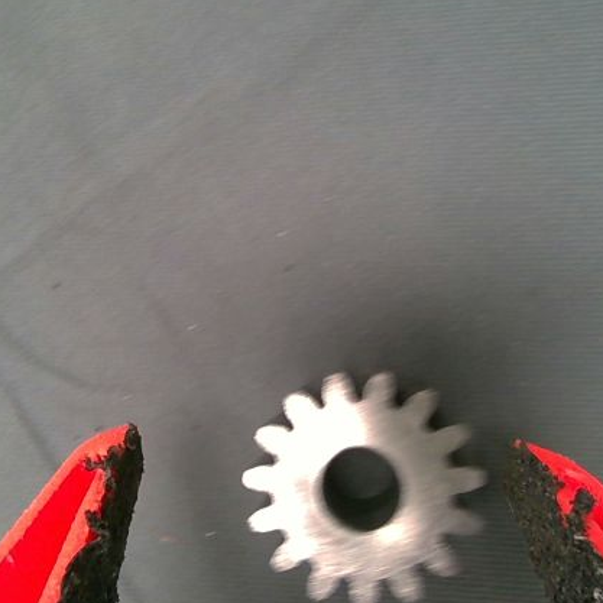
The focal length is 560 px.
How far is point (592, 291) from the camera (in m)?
0.118
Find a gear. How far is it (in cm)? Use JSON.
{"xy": [352, 551], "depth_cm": 9.7}
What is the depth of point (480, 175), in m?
0.123
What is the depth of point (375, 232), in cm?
12.5
